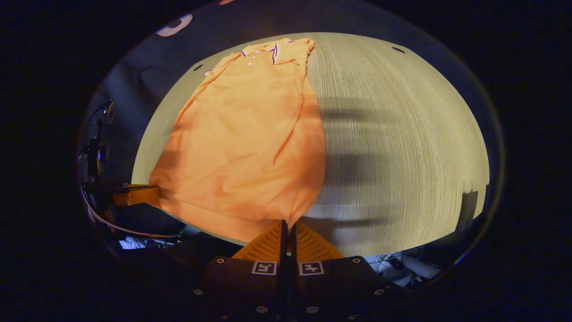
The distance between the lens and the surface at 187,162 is 208 millimetres.
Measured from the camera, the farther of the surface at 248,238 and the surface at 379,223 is the surface at 248,238.
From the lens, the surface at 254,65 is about 256 millimetres away.
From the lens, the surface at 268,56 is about 261 millimetres away.
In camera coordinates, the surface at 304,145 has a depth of 165 millimetres.
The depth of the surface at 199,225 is 174 millimetres.
